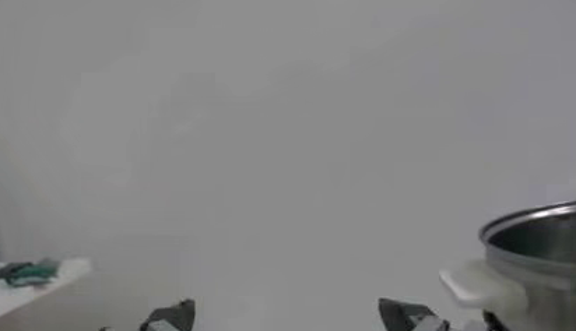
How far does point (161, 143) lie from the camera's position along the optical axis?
0.710m

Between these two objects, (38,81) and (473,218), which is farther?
(38,81)

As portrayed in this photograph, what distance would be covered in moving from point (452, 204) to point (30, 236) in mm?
672

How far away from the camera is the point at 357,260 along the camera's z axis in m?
0.681

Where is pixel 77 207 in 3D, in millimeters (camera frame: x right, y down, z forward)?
(-344, 68, 728)

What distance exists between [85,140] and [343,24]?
436 mm

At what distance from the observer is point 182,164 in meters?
0.707

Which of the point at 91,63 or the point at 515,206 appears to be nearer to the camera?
the point at 515,206

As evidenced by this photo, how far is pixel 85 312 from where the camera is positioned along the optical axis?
0.729 m

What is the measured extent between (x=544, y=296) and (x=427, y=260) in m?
0.369

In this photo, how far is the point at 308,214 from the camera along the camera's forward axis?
0.686m

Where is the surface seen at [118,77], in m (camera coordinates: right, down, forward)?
(-0.267, -0.137, 0.717)

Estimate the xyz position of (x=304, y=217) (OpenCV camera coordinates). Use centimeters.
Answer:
(2.3, 7.8, 68.7)

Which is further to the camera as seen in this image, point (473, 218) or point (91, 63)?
point (91, 63)

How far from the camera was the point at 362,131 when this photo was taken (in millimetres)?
675

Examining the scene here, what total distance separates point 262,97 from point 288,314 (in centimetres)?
33.4

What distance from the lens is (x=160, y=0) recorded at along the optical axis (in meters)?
0.708

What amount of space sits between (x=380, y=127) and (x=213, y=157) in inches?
9.93

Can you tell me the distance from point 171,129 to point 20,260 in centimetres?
34.8

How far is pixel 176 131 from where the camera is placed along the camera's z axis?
2.320 ft

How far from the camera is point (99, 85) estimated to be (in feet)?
2.366
